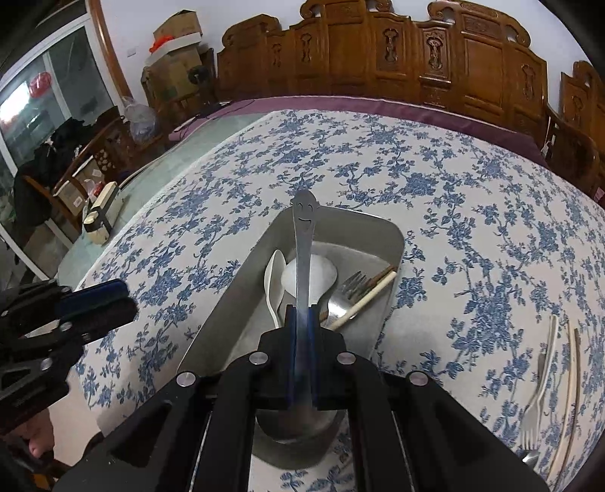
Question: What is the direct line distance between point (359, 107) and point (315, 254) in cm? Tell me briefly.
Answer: roughly 90.9 cm

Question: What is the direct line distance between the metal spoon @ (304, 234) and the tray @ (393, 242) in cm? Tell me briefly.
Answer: roughly 9.8 cm

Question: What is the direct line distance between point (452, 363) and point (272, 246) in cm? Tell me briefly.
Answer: roughly 20.2 cm

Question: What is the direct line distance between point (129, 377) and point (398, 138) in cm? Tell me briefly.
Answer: roughly 58.3 cm

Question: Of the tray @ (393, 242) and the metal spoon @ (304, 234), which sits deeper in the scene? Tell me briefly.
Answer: The tray, it's more distant.

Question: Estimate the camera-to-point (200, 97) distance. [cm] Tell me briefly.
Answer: 131.8 cm from the camera.

